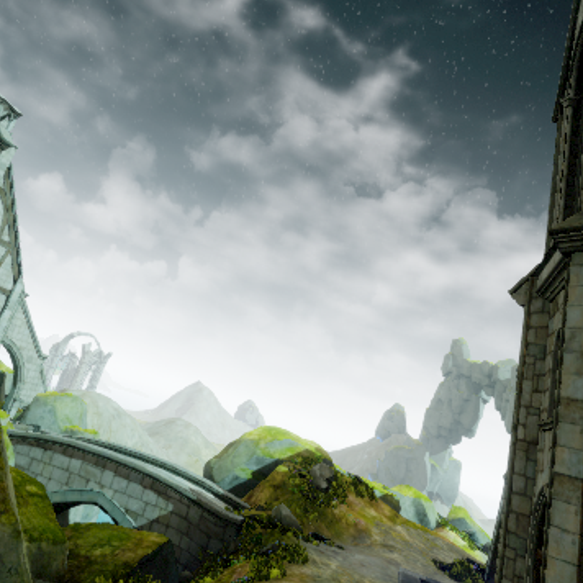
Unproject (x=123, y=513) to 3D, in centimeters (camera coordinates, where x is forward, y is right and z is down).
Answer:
(2216, -670, 846)

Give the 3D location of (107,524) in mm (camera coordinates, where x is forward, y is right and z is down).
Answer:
(13772, -4558, 5525)

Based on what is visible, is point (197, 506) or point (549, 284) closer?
point (549, 284)

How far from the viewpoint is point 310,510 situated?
24130 mm

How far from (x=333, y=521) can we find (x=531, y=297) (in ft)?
49.3

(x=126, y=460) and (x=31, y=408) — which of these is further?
(x=31, y=408)

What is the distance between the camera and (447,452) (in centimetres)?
8286

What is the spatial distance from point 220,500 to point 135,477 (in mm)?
4155

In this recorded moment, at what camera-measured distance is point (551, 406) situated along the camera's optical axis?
470 inches

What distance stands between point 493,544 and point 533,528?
47.6 ft

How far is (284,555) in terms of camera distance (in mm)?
18111

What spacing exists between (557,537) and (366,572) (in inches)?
482

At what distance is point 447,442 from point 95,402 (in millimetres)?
50492

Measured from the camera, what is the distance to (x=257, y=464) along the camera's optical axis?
2859cm

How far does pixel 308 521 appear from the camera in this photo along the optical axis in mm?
23664

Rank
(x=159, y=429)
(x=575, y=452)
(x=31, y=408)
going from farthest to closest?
(x=159, y=429), (x=31, y=408), (x=575, y=452)

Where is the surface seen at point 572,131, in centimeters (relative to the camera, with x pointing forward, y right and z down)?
(1417, 768, -448)

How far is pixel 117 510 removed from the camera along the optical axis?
22309mm

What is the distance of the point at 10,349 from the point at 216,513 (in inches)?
722

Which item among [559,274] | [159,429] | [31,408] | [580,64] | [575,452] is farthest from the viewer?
[159,429]

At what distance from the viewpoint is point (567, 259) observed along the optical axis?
10.5 metres

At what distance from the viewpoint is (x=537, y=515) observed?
38.4 feet
